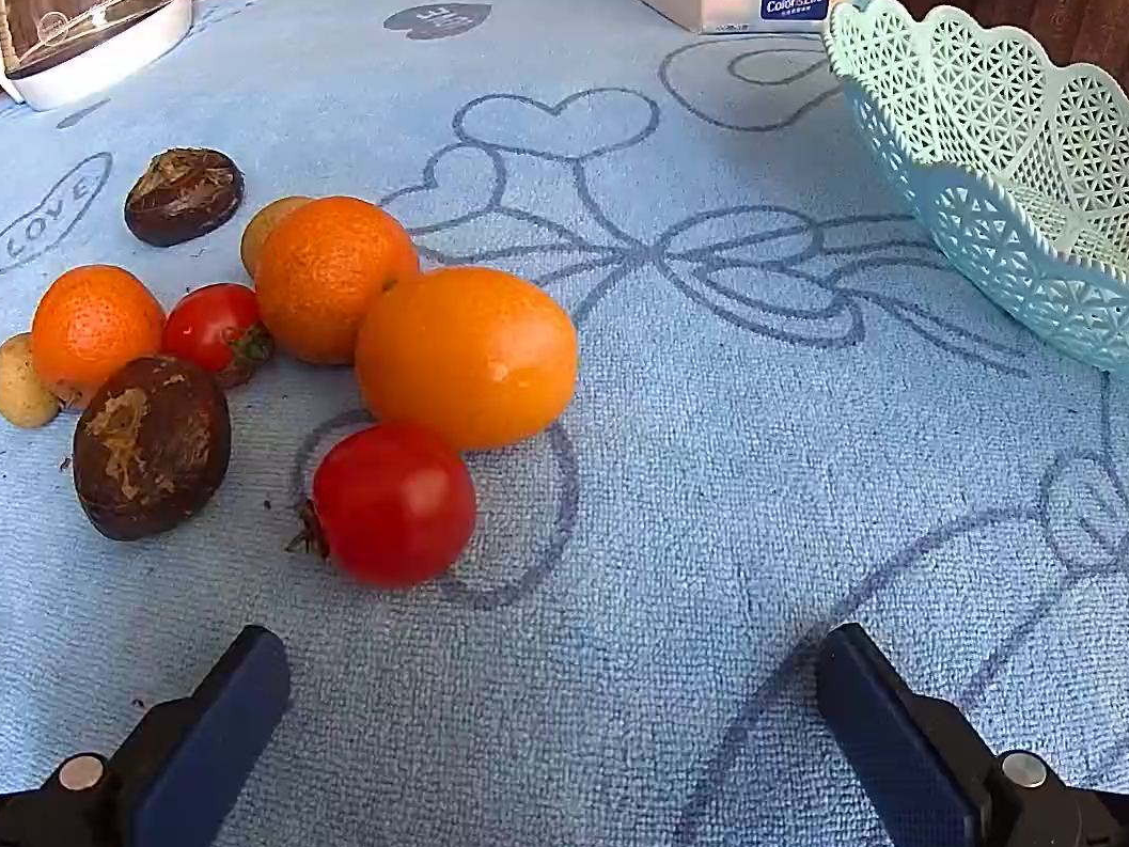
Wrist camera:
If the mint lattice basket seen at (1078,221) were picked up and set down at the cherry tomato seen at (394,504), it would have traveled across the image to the left.
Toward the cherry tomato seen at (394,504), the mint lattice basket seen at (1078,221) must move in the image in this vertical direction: down.
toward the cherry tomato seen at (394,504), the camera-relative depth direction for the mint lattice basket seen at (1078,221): closer
